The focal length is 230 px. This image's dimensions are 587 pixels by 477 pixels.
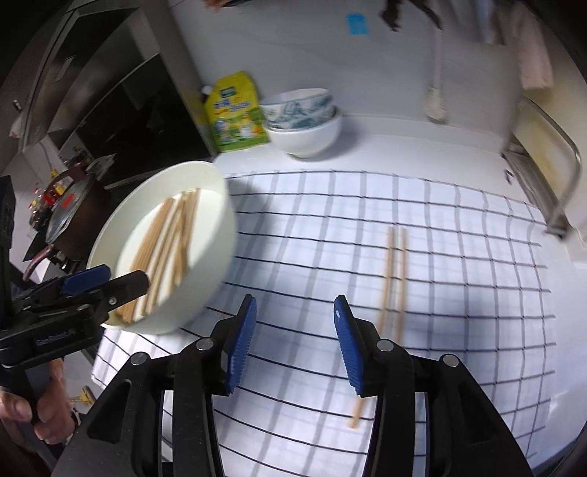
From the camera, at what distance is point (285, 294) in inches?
10.11

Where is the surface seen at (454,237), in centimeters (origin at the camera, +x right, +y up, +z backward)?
(20.9, 1.6, -24.3)

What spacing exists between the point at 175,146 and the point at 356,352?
56.9cm

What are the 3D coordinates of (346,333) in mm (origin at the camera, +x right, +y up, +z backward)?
(21, -35, -87)

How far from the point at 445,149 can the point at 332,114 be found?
0.788 feet

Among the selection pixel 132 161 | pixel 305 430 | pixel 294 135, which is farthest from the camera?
pixel 132 161

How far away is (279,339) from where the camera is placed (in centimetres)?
22.9

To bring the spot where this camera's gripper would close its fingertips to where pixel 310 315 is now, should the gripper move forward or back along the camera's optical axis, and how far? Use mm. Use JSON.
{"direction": "forward", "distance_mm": 108}

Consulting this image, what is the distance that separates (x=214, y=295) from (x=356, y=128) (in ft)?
1.332

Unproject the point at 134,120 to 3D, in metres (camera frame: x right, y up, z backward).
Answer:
(-0.398, 0.322, -0.382)

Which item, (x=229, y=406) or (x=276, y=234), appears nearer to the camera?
(x=229, y=406)

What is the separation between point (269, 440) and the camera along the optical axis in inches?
6.56

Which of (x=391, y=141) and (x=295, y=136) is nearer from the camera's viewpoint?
(x=295, y=136)

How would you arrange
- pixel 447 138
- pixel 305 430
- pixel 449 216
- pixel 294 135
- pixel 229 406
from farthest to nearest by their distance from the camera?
pixel 447 138 > pixel 294 135 > pixel 449 216 > pixel 229 406 > pixel 305 430

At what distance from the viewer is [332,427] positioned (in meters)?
0.166

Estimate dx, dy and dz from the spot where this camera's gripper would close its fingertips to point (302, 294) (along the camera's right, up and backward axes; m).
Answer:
(0.008, -0.013, -0.123)

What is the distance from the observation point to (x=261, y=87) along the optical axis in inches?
14.75

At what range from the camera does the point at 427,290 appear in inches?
8.65

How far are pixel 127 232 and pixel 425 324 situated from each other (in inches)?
19.95

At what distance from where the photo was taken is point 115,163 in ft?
1.736

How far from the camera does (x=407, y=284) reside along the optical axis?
23.0 cm

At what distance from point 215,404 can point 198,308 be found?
11.7 centimetres

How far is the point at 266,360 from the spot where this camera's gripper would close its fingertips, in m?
0.124

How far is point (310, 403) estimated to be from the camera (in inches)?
7.29

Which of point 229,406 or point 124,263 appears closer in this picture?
point 229,406

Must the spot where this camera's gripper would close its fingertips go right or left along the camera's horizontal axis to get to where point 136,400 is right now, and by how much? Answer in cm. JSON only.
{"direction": "left", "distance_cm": 5.0}

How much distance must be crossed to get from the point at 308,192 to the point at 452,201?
0.705 feet
